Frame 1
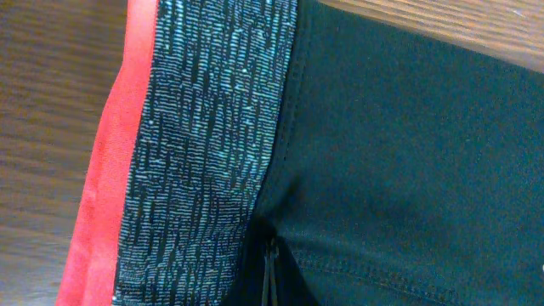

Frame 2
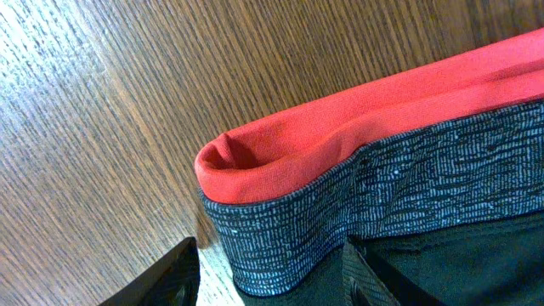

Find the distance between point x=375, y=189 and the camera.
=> 3.2 in
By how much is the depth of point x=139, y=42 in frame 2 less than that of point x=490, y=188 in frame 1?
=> 1.1 in
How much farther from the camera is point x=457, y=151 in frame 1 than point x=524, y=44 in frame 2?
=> 1.4 in
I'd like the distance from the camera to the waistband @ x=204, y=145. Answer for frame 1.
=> 3.8 in
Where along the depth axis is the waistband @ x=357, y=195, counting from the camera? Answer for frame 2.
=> 3.3 in
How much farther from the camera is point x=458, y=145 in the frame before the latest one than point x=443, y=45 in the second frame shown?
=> 1.0 in
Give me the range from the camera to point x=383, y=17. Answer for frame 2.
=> 3.3 in
